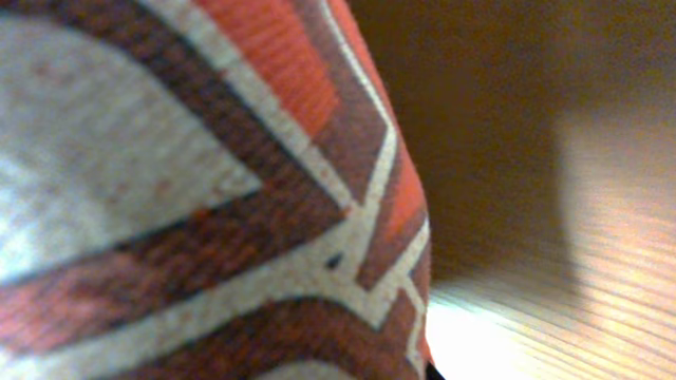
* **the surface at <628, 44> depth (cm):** 7.7
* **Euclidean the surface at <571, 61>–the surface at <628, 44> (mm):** 11
